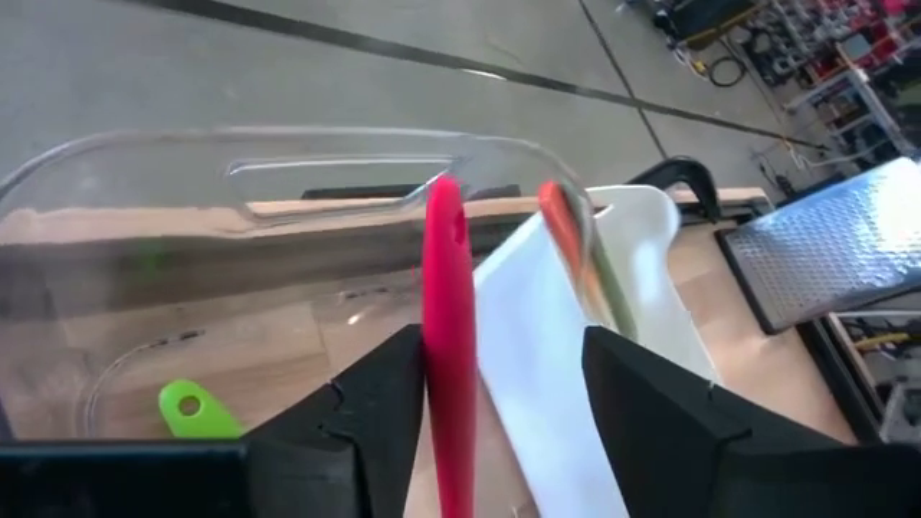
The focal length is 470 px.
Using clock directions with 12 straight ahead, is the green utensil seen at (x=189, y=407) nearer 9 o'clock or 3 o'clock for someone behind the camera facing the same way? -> 9 o'clock
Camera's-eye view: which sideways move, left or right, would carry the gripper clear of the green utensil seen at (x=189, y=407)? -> right
